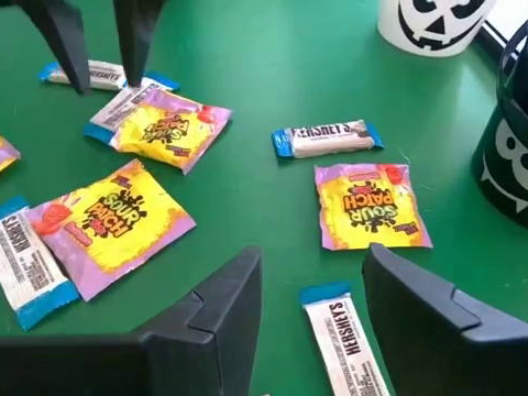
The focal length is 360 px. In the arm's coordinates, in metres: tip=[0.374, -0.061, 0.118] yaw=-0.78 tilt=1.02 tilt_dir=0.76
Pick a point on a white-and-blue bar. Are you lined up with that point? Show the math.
White-and-blue bar: pixel (339, 341)
Spot straight below the gripper: (290, 360)
Gap right in the picture ≈ 0.028 m
Gap up in the picture ≈ 0.009 m
Picture right, in the arm's axes = (cos(yaw), sin(yaw)) = (cos(-0.78), sin(-0.78)) = (0.711, -0.703)
Picture up, in the arm's axes = (-sin(yaw), cos(yaw)) = (0.703, 0.711)
Move = gap right × picture right + gap up × picture up = 0.028 × (0.711, -0.703) + 0.009 × (0.703, 0.711) = (0.026, -0.013) m
Target = tip + move = (0.374, -0.061) + (0.026, -0.013) = (0.400, -0.074) m
Length of the move = √(0.026² + (-0.013)²) = 0.029 m
Lined up (within 0.02 m)? 0.029 ≥ 0.02, so no
